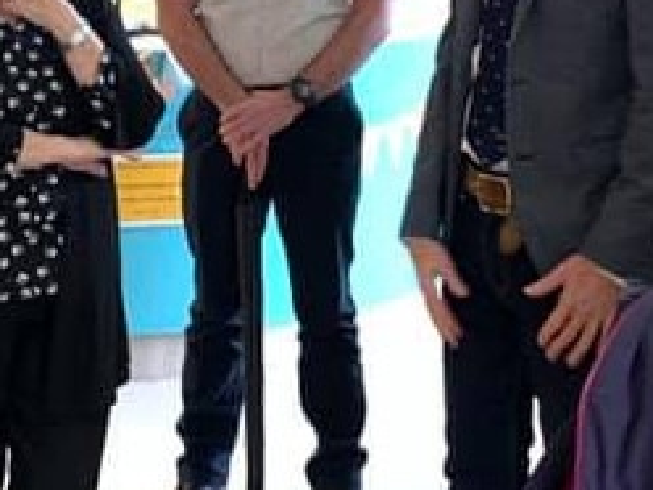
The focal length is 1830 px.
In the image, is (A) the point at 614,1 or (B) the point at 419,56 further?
(B) the point at 419,56

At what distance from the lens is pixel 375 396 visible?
4.95 m

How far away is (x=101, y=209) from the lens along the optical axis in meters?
2.63

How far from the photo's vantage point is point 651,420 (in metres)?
1.74

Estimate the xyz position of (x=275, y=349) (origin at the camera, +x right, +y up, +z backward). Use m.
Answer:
(-0.15, -0.30, -5.32)

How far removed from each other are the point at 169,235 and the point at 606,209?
275 cm

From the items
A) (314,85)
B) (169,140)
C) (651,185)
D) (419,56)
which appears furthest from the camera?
(419,56)

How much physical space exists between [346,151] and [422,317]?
222 centimetres

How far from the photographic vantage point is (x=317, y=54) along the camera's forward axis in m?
3.61

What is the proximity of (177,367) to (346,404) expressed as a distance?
53.9 inches

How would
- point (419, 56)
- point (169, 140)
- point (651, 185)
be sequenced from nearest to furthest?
1. point (651, 185)
2. point (169, 140)
3. point (419, 56)

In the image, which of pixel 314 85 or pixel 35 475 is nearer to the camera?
pixel 35 475

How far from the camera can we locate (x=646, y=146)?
2303 mm

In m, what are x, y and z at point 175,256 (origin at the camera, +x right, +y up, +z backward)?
(-0.41, -0.03, -4.96)

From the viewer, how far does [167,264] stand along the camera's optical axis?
4.96m

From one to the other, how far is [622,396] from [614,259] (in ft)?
1.80

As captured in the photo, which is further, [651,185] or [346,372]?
[346,372]

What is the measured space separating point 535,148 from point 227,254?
55.8 inches

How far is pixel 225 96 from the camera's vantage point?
3.57 m

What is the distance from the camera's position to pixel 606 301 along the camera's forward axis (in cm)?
231

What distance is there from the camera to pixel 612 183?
234 centimetres

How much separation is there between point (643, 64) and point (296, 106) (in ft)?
4.34

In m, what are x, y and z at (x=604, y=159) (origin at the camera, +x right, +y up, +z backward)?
(0.36, 0.11, -2.38)
